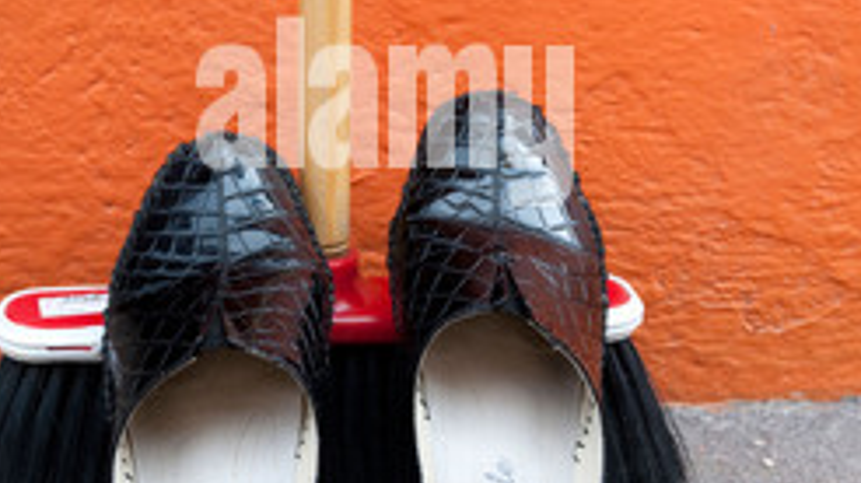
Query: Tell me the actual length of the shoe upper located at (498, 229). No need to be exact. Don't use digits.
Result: five inches
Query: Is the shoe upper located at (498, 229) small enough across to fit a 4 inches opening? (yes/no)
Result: yes
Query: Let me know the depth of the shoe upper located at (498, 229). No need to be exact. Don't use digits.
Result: thirty-five inches
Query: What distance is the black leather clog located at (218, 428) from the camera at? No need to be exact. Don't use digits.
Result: thirty-six inches
